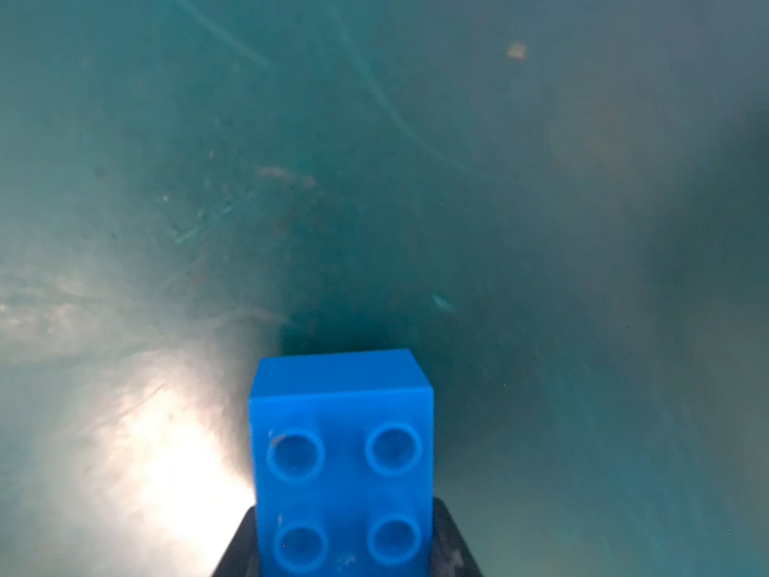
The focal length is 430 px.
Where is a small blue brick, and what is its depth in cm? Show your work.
Position in the image: (341, 410)
Edge pixels: (255, 485), (431, 485)
Apparent size = 431 - 255 = 176 px
Physical size ≈ 3.0 cm
Depth = focal length * physical size / apparent size = 430 * 3.0 / 176 = 7.3 cm
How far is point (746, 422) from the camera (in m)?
0.106
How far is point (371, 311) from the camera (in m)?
0.097
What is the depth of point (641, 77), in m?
0.091
